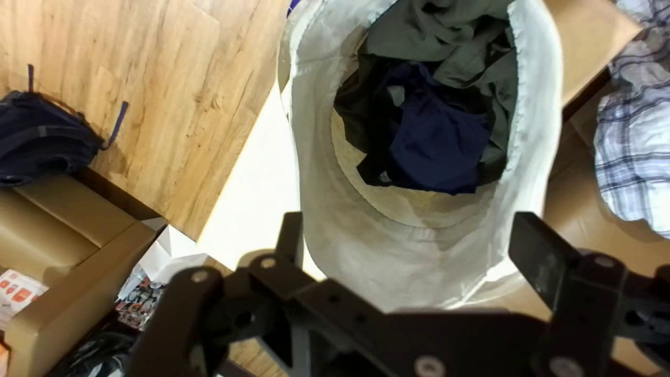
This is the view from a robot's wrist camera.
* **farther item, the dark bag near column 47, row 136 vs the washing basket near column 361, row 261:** the dark bag
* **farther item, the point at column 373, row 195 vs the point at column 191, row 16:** the point at column 191, row 16
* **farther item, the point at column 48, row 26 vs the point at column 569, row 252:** the point at column 48, row 26
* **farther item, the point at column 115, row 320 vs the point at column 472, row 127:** the point at column 115, row 320
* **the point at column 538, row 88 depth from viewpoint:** 397 mm
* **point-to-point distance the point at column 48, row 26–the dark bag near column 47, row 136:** 417 mm
